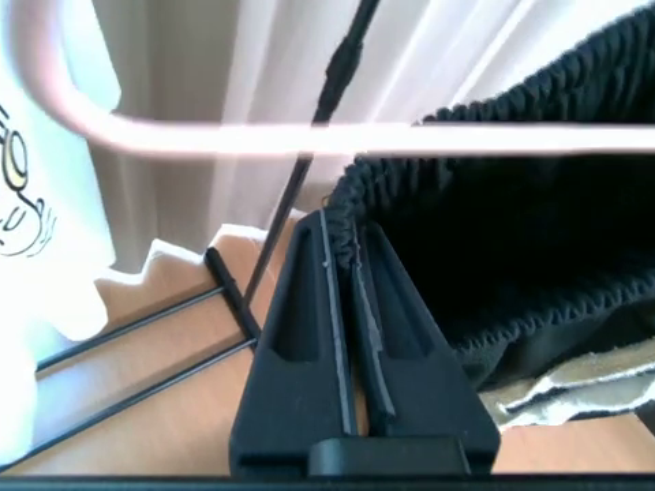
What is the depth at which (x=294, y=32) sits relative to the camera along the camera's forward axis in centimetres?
75.9

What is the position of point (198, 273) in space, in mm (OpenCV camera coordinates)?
(-381, 81, 1285)

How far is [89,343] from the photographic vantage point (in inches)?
41.91

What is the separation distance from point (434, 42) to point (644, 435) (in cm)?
131.9

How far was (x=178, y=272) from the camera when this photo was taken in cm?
126.3

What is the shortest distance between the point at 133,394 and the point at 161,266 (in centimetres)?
36.3

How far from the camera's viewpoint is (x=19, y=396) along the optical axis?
1.970 ft

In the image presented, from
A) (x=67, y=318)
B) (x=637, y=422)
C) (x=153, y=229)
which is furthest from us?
(x=637, y=422)

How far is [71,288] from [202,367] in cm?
60.5

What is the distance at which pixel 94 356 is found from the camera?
3.512 ft

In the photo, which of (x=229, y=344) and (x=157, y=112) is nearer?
(x=157, y=112)

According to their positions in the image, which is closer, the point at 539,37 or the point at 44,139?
the point at 44,139

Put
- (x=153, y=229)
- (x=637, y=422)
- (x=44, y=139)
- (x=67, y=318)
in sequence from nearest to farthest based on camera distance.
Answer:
(x=44, y=139) < (x=67, y=318) < (x=153, y=229) < (x=637, y=422)

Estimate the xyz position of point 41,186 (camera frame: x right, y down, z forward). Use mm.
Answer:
(-309, -64, 459)

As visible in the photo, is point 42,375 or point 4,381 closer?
point 4,381

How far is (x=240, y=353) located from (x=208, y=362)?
0.09m

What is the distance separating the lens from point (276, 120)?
0.93m

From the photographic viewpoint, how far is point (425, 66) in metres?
1.04

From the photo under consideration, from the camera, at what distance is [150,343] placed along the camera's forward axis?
3.721 ft

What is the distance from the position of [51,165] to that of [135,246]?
64.4 centimetres

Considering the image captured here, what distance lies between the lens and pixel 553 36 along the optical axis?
116.4cm

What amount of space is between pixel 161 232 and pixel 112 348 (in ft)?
1.05

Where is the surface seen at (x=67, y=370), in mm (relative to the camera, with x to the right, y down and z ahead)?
(-631, 303, 1035)
